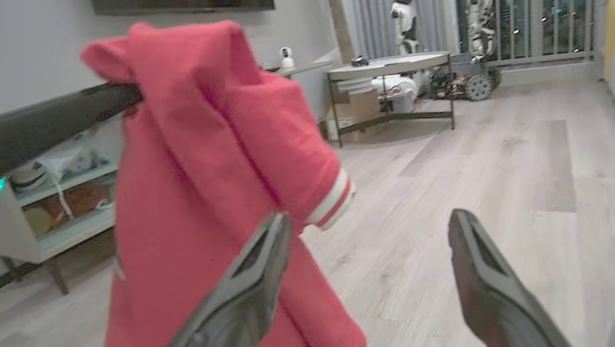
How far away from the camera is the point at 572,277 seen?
90.3 cm

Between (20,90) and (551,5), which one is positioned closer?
(20,90)

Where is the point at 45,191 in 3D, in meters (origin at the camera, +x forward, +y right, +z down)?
(1.536, -0.907, 0.060)

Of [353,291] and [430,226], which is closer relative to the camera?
[353,291]

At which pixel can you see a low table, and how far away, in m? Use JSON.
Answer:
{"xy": [391, 68], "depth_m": 2.273}

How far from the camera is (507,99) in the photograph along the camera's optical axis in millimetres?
2898

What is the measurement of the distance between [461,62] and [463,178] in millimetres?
1860

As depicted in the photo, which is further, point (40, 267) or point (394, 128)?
point (394, 128)

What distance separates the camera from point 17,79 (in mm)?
1634

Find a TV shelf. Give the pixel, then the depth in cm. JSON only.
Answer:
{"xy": [56, 207], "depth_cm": 162.1}

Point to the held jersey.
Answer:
(216,191)

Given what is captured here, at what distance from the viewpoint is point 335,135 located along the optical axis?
2.58 metres

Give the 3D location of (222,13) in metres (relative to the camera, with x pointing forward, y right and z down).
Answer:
(2.336, -0.475, -0.907)

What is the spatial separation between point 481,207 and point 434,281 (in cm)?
45.3

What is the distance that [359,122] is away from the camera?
2.54m

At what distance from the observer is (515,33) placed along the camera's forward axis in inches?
136.77

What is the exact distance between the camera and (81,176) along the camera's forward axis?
1589mm

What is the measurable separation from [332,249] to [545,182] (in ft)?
2.83

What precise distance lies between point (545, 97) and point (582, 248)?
2.13 metres

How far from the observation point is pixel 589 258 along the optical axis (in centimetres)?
95.1
